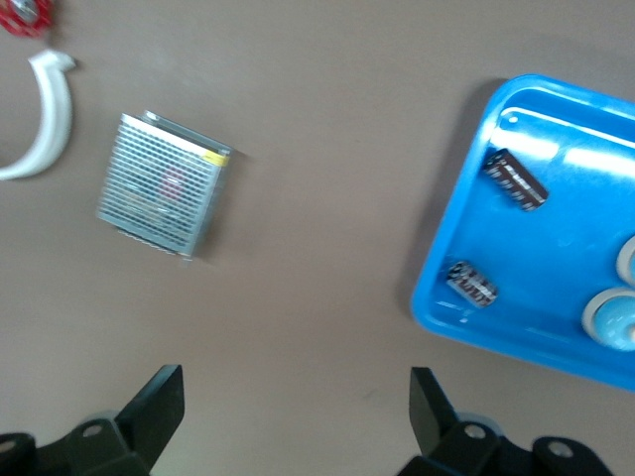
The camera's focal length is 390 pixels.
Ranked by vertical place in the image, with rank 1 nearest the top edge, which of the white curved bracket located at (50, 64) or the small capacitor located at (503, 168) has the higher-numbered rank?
the small capacitor
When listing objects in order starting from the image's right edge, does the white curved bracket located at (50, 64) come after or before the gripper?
after
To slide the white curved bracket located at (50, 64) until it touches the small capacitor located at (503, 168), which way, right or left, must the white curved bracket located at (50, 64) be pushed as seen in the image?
right
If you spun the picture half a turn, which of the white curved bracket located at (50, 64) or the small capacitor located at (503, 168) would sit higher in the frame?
the small capacitor
